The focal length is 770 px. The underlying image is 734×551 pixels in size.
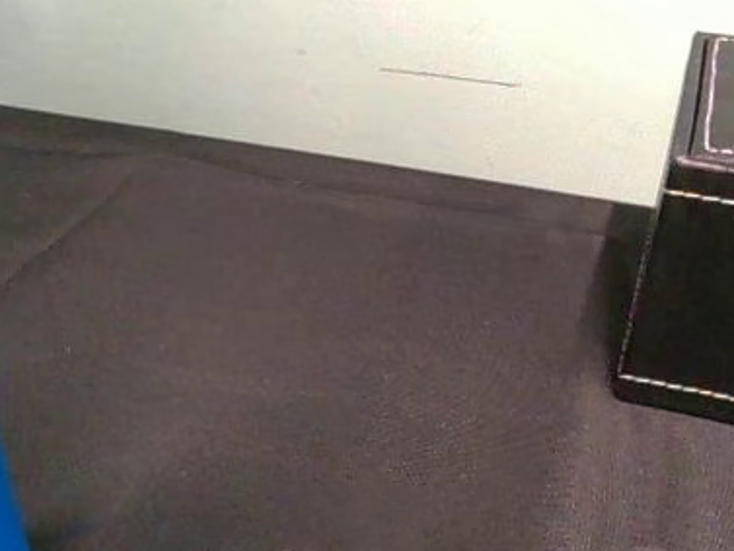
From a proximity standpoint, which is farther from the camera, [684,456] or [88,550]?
[684,456]

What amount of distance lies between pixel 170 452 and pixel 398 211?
0.579 ft

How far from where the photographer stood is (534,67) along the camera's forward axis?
2.050 ft

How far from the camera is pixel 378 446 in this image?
0.256 m

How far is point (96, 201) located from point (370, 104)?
1.156ft

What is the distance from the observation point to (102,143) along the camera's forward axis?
0.452 meters

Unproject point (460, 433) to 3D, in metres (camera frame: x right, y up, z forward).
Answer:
(0.032, -0.054, 0.260)

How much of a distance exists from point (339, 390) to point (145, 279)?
0.372ft

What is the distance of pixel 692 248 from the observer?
0.228 m

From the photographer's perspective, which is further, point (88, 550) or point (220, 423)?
point (220, 423)

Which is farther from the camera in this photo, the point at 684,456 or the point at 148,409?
the point at 148,409

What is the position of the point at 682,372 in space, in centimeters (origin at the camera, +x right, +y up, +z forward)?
(10.8, -3.3, 25.4)

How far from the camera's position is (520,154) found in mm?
670

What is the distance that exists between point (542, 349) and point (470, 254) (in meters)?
0.071

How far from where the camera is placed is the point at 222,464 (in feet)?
0.826

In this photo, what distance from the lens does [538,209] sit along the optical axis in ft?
1.256

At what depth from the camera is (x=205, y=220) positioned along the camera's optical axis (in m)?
0.381

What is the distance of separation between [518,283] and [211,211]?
0.157 metres

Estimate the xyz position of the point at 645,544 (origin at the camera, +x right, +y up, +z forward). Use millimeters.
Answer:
(84, -81, 219)

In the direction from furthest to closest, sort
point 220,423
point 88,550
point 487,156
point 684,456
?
point 487,156 > point 220,423 > point 684,456 > point 88,550

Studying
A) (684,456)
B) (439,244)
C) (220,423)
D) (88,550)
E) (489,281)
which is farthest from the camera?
(439,244)

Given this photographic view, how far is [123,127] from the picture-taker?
46.8 centimetres

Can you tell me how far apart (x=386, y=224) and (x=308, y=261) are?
4.7 centimetres
